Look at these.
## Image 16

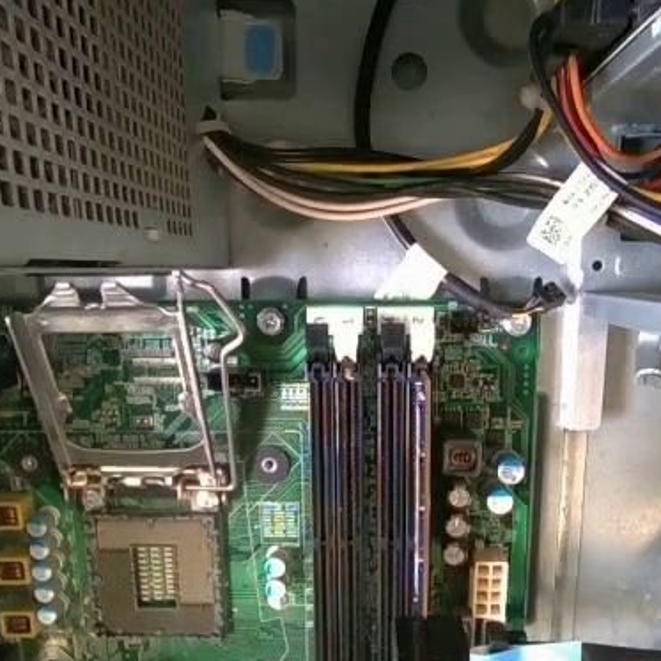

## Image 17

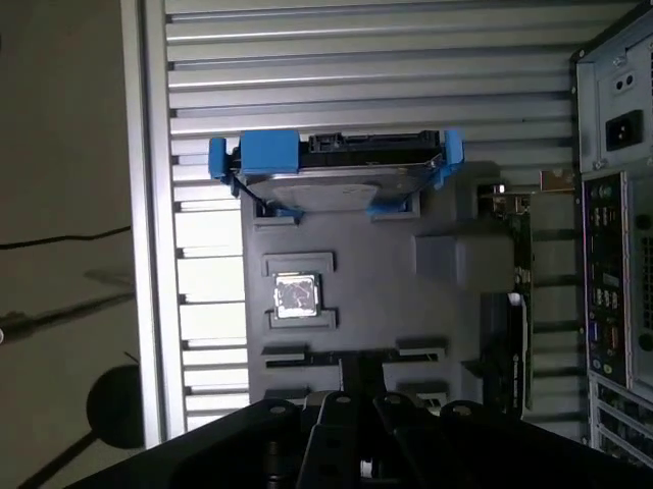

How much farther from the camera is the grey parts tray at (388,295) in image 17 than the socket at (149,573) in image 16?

111 millimetres.

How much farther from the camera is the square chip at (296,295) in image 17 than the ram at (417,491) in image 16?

118 millimetres.

